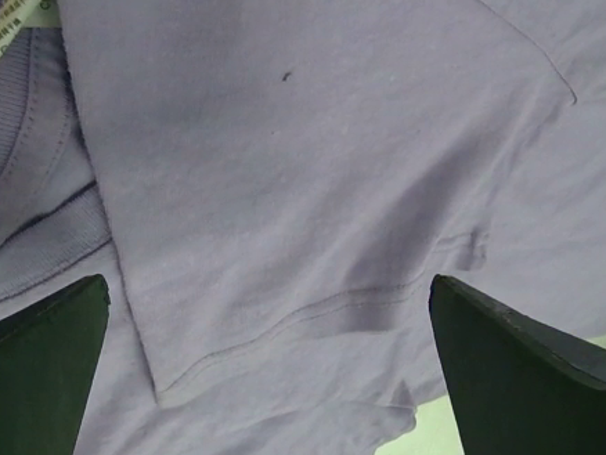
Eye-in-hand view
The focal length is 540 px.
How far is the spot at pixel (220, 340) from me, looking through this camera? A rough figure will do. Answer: 22cm
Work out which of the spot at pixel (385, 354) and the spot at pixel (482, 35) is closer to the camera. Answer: The spot at pixel (482, 35)
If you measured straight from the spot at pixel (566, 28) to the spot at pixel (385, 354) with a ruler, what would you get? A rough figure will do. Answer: 18cm
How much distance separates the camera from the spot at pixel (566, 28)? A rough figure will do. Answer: 22cm
